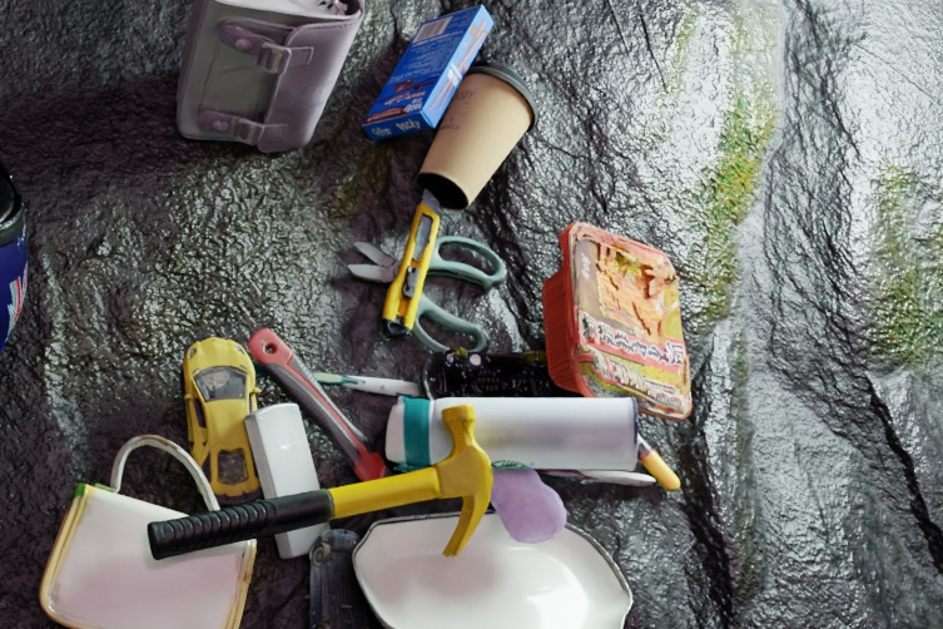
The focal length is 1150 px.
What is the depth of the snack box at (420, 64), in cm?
118.0
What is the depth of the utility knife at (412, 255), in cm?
112.9
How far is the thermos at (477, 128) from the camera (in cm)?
117.4
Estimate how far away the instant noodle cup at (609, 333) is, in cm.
113.5
